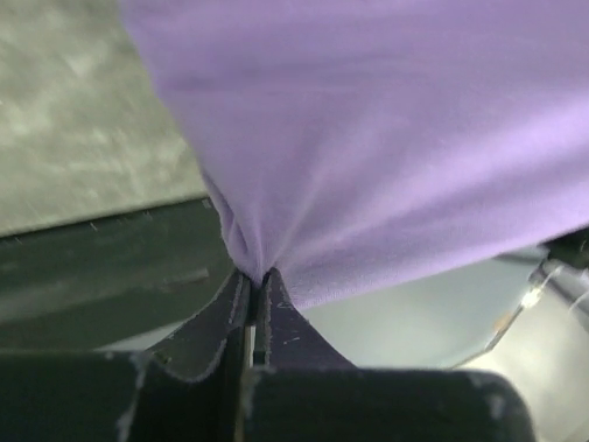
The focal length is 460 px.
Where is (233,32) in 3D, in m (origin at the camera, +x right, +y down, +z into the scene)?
(-0.029, -0.089, 0.213)

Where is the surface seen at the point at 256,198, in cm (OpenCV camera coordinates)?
(-1.2, -0.7, 14.6)

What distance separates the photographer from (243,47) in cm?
21.3

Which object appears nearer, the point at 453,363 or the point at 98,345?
the point at 98,345

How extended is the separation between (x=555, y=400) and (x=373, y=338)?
403 millimetres

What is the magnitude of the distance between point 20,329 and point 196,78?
0.208 metres

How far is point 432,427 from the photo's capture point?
31mm

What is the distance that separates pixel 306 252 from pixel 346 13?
0.450 ft

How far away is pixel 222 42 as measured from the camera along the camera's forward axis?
213mm

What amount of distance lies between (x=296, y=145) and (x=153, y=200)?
153mm

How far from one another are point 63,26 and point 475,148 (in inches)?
7.23

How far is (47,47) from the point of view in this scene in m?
0.202

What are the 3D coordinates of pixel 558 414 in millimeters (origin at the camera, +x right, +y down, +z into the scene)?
(442, 325, 773)

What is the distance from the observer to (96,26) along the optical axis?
207 millimetres

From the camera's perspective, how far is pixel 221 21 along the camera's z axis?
21.2 cm

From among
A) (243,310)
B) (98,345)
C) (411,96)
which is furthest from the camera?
(98,345)

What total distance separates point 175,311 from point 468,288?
46.9 centimetres

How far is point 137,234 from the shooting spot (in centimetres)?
29.4

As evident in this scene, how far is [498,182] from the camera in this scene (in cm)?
17.3

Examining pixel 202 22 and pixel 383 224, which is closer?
pixel 383 224

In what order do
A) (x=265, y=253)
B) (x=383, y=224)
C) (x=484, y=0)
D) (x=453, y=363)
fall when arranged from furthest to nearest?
1. (x=453, y=363)
2. (x=484, y=0)
3. (x=383, y=224)
4. (x=265, y=253)

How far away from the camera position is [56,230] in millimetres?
264

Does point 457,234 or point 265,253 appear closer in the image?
point 265,253
